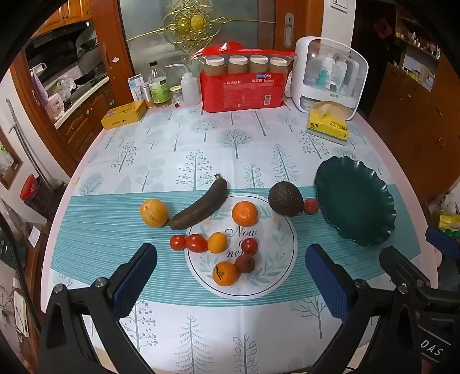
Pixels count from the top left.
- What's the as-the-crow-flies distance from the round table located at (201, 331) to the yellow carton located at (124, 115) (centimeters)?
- My estimate is 69.9 centimeters.
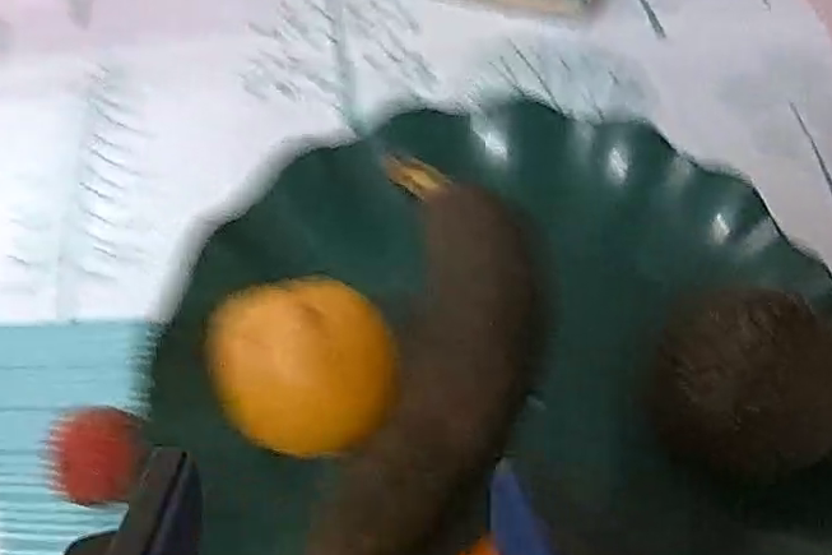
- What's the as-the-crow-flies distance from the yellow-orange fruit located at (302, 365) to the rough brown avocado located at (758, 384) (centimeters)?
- My estimate is 12.7 centimeters.
